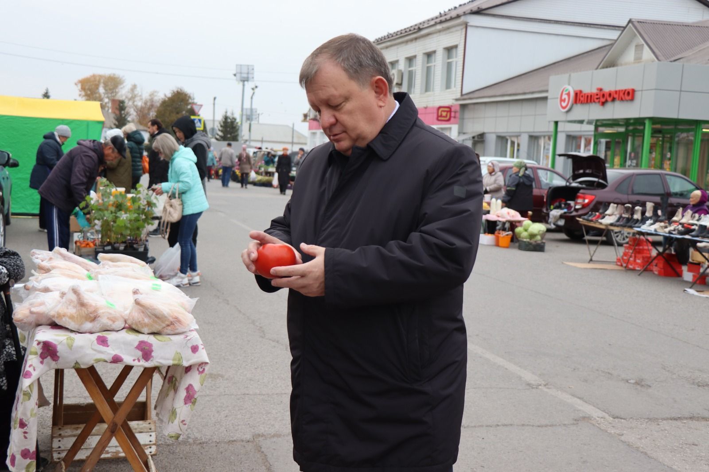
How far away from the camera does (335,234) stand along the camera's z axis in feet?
7.61

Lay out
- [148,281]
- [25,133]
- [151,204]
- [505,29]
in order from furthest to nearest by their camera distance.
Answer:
[505,29]
[25,133]
[151,204]
[148,281]

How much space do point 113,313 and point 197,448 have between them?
133cm

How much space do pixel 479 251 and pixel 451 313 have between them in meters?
12.2

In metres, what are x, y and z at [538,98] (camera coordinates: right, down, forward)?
(7.08, -5.27, 29.20)

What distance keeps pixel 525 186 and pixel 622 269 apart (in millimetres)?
4342

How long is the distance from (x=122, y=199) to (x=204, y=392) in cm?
420

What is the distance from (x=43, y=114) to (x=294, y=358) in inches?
580

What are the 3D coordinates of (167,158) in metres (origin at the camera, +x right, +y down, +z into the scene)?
(-2.27, -0.94, 9.19)

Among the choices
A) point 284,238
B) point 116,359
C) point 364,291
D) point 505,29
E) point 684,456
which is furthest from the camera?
point 505,29

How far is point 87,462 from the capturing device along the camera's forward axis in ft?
11.9

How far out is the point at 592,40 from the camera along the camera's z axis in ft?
117

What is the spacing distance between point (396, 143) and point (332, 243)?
1.19 ft

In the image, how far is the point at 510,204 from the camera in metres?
16.8

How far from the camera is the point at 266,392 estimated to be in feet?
17.3

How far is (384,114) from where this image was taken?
7.73 feet

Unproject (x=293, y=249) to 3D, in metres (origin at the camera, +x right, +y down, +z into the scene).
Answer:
(-0.19, 0.04, 2.36)

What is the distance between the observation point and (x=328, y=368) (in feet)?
7.66

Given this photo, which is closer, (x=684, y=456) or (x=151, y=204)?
(x=684, y=456)

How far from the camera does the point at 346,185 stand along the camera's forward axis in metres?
2.37

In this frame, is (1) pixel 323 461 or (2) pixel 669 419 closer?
(1) pixel 323 461

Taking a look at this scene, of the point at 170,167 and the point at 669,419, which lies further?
the point at 170,167

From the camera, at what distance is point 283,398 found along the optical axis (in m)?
5.18
